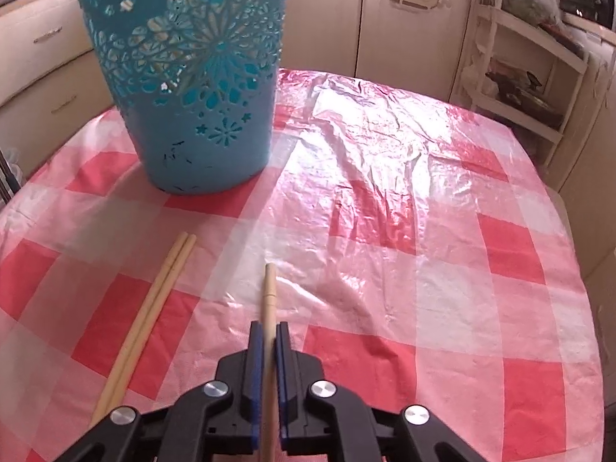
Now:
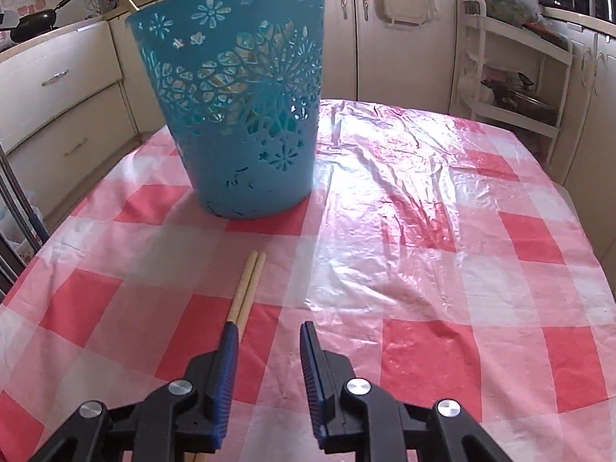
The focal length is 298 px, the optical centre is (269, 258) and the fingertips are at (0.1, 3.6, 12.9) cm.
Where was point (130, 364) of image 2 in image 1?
[53, 342]
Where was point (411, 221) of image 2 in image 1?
[369, 212]
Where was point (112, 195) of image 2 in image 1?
[68, 162]
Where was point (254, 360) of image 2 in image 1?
[161, 354]
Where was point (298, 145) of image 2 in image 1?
[244, 118]
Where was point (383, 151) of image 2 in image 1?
[356, 131]
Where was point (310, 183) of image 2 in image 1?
[262, 160]
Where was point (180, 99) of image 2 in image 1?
[115, 68]
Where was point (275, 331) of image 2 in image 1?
[187, 325]
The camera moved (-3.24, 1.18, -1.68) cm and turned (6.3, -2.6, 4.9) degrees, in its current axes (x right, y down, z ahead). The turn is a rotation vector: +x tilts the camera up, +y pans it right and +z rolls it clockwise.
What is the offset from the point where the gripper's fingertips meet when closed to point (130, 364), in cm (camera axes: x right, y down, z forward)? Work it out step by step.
Same point in image 1: (53, 342)
Lens distortion: too large to triangulate
Estimated depth ≈ 14.2 cm
Right of the camera ≈ -7.6 cm
Down from the camera ≈ 5.8 cm
Offset = (right, down, depth) - fingertips = (-7.6, 5.8, 14.2) - (0.1, 3.6, 12.9) = (-7.7, 2.2, 1.3) cm
Between the fingers? no
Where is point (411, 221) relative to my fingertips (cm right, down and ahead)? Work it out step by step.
Same point in image 1: (369, 212)
Lens distortion: too large to triangulate
Estimated depth ≈ 19.5 cm
Right of the camera ≈ 10.2 cm
Down from the camera ≈ -2.7 cm
Offset = (right, down, depth) - fingertips = (10.2, -2.7, 19.5) - (0.1, 3.6, 12.9) = (10.1, -6.3, 6.6) cm
Between the fingers? no
